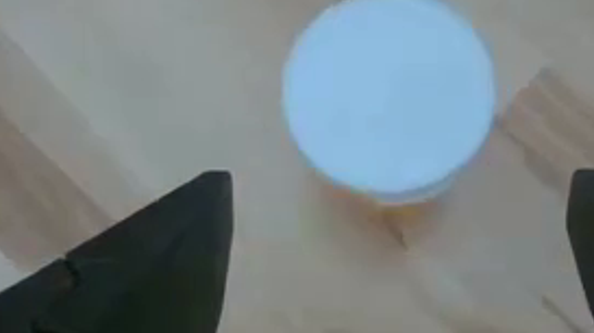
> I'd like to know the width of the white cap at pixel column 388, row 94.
4.6 cm
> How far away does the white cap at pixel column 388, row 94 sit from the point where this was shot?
14.9 cm
